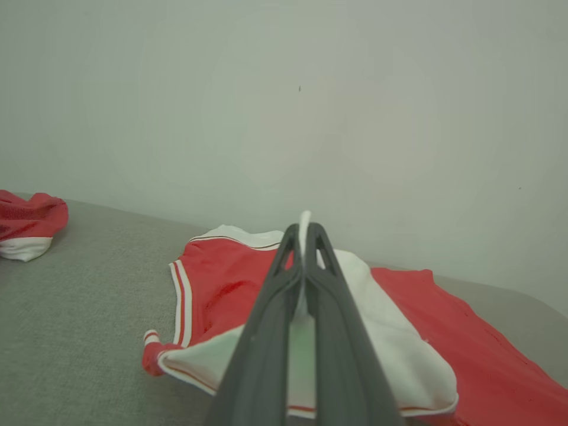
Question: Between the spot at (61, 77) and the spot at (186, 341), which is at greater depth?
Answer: The spot at (61, 77) is further away.

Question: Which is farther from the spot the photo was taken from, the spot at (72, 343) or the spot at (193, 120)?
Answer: The spot at (193, 120) is deeper.

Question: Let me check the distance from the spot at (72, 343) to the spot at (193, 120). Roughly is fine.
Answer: About 45 cm.

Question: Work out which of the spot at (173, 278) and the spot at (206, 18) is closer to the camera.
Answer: I'd say the spot at (173, 278).

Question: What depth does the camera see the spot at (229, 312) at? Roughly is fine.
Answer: The depth is 29 cm.

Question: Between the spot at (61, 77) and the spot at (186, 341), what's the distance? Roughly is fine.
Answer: 55 cm

